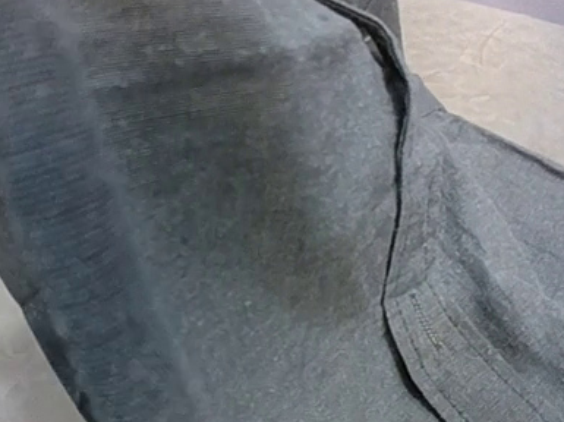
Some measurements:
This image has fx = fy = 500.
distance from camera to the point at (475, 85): 14.4 inches.
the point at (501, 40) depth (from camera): 16.8 inches.
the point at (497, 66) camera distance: 15.3 inches.
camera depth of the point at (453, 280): 8.3 inches.
